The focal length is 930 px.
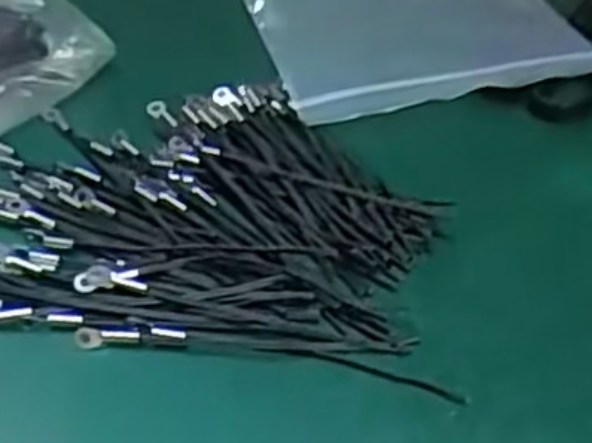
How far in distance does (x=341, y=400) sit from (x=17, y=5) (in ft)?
0.779

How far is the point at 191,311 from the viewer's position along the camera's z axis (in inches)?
13.71

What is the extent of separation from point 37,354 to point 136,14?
21.5 cm

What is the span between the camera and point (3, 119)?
428mm

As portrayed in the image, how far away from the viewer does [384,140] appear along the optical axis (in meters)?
0.427

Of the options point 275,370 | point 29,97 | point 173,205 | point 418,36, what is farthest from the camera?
point 418,36

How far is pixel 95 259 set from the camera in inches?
14.36

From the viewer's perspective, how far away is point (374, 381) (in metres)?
0.331

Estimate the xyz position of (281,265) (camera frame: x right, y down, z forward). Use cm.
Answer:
(-0.5, 1.7, 36.1)

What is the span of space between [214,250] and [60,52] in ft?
0.462

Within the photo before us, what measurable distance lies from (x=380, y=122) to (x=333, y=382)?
14.8cm

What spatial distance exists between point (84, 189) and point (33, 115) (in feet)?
0.197

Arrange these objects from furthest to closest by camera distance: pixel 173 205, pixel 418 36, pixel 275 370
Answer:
pixel 418 36 > pixel 173 205 > pixel 275 370

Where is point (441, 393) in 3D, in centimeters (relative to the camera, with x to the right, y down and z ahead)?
(5.1, 6.1, 32.7)

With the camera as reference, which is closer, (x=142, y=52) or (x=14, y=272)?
(x=14, y=272)

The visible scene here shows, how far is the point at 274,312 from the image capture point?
34.7 centimetres

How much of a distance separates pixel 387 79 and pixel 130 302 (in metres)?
0.169

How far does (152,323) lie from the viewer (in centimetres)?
34.4

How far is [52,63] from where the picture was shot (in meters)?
0.440

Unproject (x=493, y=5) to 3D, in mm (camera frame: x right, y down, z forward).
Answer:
(106, -116, 509)

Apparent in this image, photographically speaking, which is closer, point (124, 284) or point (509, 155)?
point (124, 284)

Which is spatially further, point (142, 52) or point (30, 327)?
point (142, 52)

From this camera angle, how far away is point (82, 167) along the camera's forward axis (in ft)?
1.351
